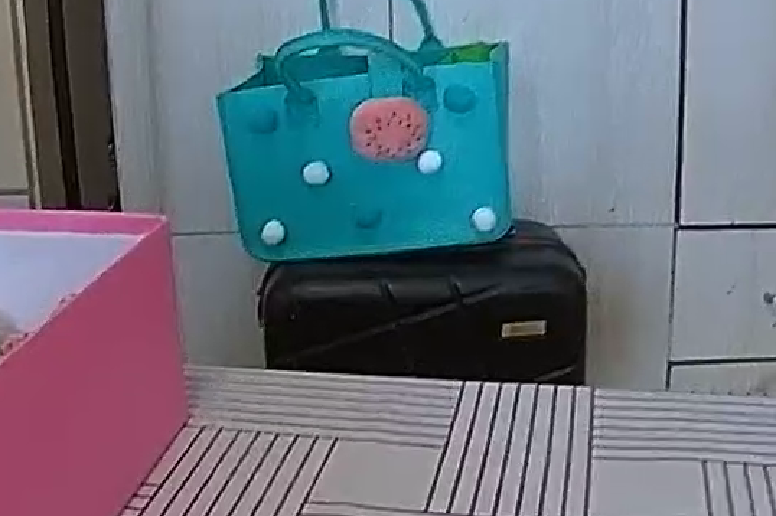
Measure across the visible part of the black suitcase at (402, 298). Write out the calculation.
Real size ≈ 35.2 cm
Opposite edges: (257, 295), (587, 304)
Size in pixels = √((587 - 257)² + (304 - 295)²) = 330 px
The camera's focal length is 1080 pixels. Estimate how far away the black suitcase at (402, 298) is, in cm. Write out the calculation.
Distance = focal length · real size / size in pixels = 1080 · 35.2 / 330 = 115.2 cm
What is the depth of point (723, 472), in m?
0.505
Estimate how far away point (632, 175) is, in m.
1.324
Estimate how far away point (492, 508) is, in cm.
47.7
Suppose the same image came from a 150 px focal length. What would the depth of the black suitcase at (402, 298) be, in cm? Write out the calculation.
Distance = focal length · real size / size in pixels = 150 · 35.2 / 330 = 16.0 cm
